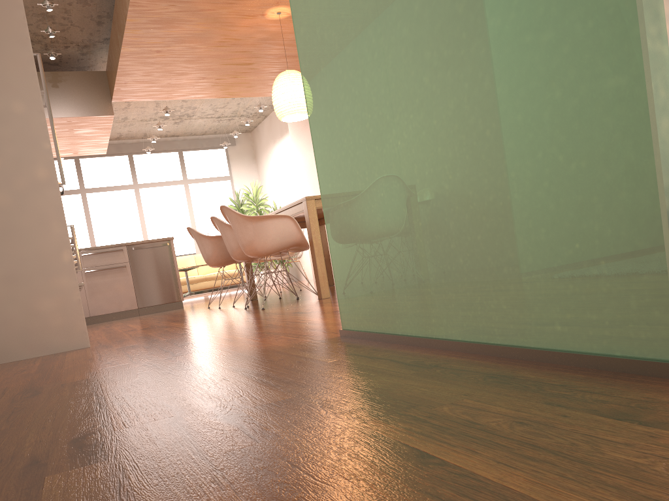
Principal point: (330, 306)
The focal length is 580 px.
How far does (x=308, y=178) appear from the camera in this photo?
864 centimetres

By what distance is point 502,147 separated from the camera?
1.23 m

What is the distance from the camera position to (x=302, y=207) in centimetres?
462

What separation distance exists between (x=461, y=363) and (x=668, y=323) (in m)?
0.48

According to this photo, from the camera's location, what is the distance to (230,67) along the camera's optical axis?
698 centimetres

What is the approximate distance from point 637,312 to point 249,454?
0.71 meters

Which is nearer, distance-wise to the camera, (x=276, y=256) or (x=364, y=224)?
(x=364, y=224)

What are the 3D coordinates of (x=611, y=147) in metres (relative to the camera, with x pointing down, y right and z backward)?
(-0.27, 0.48, -0.99)

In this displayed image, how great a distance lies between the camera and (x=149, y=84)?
7.11 meters

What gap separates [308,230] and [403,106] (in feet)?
9.94

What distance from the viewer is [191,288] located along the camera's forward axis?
34.3 feet

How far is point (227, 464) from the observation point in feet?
2.91

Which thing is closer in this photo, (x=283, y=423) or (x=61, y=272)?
(x=283, y=423)

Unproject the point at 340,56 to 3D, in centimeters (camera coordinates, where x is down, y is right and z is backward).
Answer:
(-78, 3, -179)

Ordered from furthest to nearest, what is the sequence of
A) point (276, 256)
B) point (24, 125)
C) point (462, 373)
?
point (276, 256)
point (24, 125)
point (462, 373)

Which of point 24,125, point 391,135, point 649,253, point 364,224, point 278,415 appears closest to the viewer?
point 649,253

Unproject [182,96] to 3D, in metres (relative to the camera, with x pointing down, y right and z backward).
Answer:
(-2.83, -1.98, -7.76)

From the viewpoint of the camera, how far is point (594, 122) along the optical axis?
101 centimetres

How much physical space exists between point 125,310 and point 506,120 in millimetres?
6407

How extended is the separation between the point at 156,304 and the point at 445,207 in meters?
6.13

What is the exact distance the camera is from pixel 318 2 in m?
1.86

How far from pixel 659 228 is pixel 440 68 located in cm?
67

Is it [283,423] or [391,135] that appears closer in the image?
[283,423]
